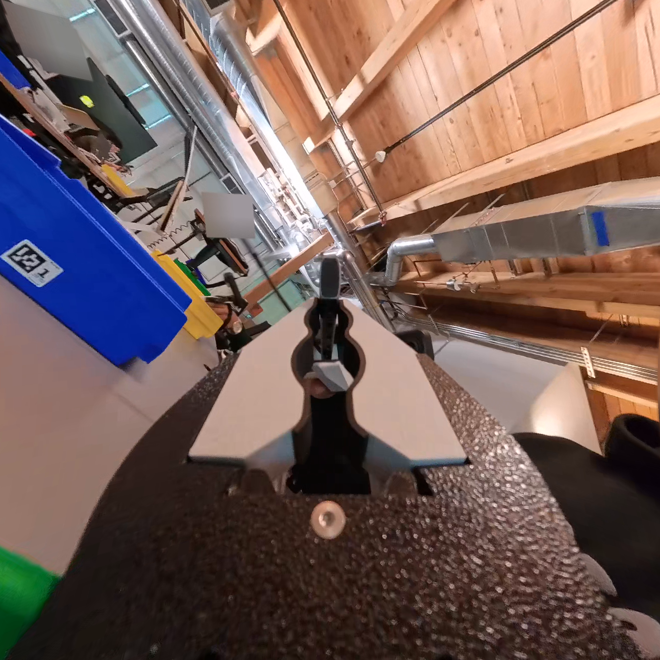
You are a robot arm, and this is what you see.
Pick the nearer of point (351, 50) and point (649, 151).
Point (649, 151).
Any idea how far point (351, 50) is from point (406, 512)?
4.02 m.
Find the depth of point (337, 25).
2.78 m.
Relative to the camera, is point (406, 512) farther off than point (10, 271)?
Nope.
